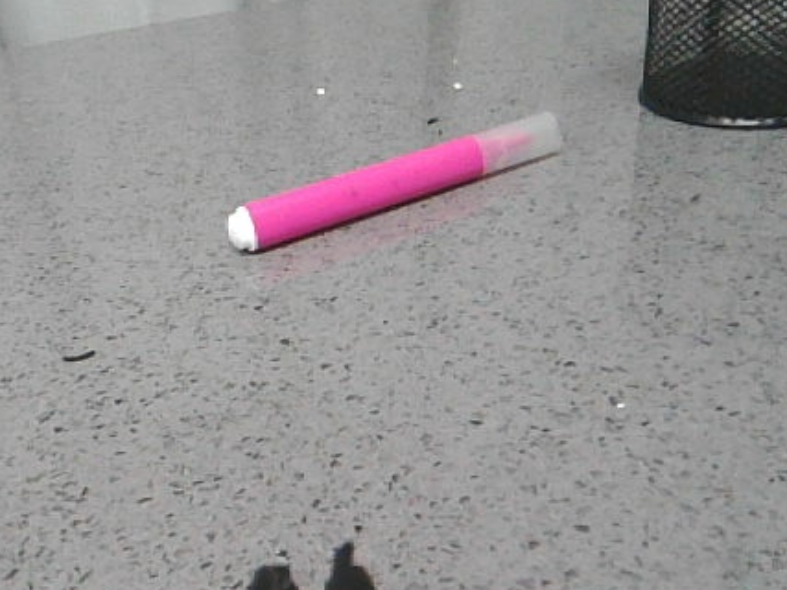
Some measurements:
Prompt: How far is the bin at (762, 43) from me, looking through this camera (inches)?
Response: 13.1

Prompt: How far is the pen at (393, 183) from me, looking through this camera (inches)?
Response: 12.5

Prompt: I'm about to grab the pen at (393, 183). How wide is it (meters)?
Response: 0.016

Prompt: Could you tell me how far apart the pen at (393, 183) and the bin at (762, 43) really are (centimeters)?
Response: 14.5

